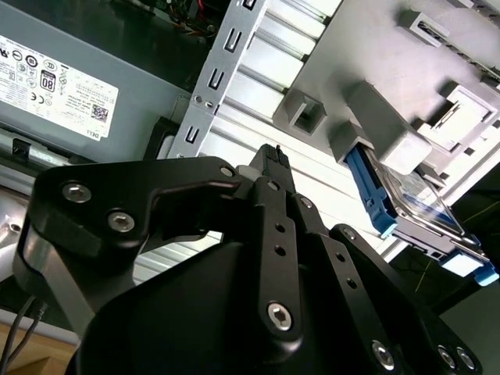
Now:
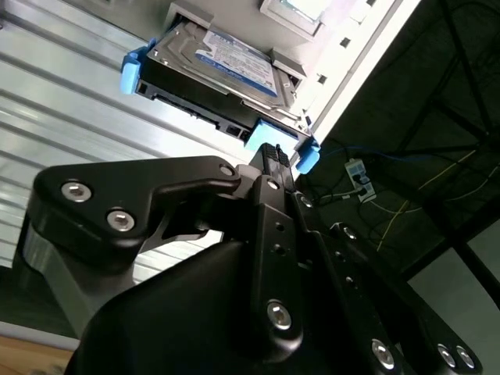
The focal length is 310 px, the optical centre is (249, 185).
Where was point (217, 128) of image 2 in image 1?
[424, 253]
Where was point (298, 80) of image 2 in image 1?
[439, 187]
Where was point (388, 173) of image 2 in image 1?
hidden
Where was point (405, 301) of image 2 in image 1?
on the gripper
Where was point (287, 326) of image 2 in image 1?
on the gripper
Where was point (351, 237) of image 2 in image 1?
on the gripper
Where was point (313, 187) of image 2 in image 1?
hidden
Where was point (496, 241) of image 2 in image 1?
out of view
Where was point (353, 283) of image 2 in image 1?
on the gripper
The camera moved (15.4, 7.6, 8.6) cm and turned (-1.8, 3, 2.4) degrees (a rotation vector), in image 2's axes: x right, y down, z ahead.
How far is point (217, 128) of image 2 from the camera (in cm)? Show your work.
In image 1: (424, 253)
Lens distortion: small
Without the rotation = (424, 253) rotated by (1.8, -3, -2.4) degrees = (405, 234)
Disparity in x = 405 - 217 = 188 px
Pixels from centre = 405 - 249 = 156 px
Depth = (focal length · move right - pixels from centre · move ahead) / disparity = (310 · 15.4 - 156 · 8.6) / 188 = (4774 - 1341.6) / 188 = 3432.4 / 188 = 18.3 cm
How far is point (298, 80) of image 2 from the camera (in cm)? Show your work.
In image 1: (439, 187)
Lens distortion: small
Without the rotation = (439, 187) rotated by (1.8, -3, -2.4) degrees = (417, 170)
Disparity in x = 417 - 298 = 119 px
Pixels from centre = 417 - 249 = 168 px
Depth = (focal length · move right - pixels from centre · move ahead) / disparity = (310 · 15.4 - 168 · 8.6) / 119 = (4774 - 1444.8) / 119 = 3329.2 / 119 = 28.0 cm
